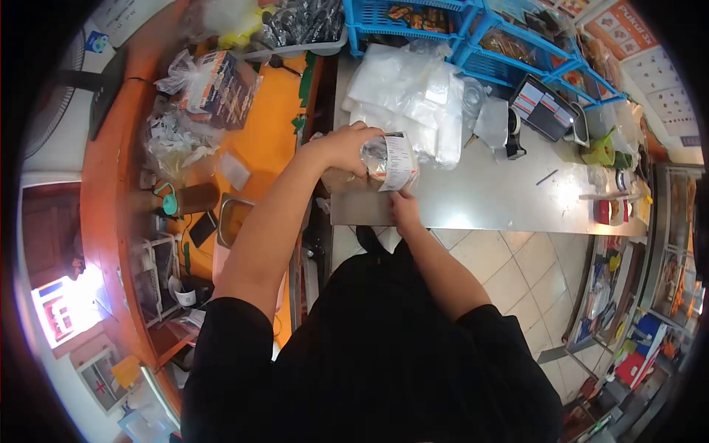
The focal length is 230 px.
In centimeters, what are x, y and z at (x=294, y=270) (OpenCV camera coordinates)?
(-22.9, 12.6, 69.3)

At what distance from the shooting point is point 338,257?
1.530 m

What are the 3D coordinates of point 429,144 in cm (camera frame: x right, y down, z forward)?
(17.1, -23.1, 56.5)

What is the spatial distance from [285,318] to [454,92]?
89.2 centimetres

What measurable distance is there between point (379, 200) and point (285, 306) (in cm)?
45.3

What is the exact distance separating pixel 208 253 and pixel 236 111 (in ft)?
1.692

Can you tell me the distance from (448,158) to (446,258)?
0.987 feet

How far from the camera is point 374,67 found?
19.24 inches

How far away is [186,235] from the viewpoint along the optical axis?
70.8 cm

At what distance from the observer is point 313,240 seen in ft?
4.798

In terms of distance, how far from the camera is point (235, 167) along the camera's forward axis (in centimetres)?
63.4

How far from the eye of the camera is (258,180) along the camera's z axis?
633mm

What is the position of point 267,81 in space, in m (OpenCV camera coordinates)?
(-0.331, -0.500, 0.587)

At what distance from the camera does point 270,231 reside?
0.307 meters

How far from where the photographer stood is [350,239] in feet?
5.061

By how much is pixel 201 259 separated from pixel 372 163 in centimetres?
73.5

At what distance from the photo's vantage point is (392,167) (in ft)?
1.560
